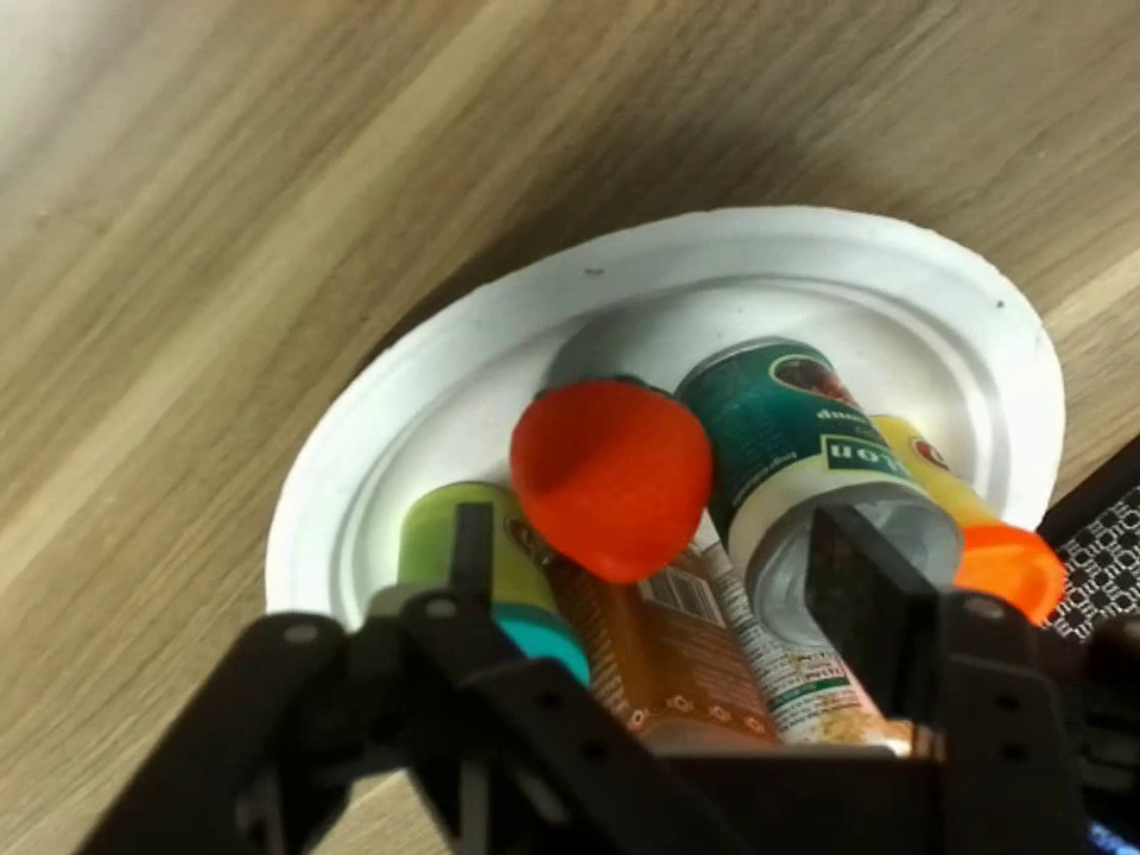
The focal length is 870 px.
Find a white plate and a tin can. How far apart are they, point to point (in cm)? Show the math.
White plate: at (843, 280), depth ≈ 19.2 cm
Tin can: at (806, 458), depth ≈ 18.5 cm
Gap across the image ≈ 4.0 cm
Depth gap = 19.2 - 18.5 = 0.7 cm
Distance = sqrt(gap across the image^2 + depth gap^2) = sqrt(4.0^2 + 0.7^2) = 4.1 cm
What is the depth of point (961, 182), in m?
0.202
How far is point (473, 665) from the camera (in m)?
0.108
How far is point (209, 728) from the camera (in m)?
0.096
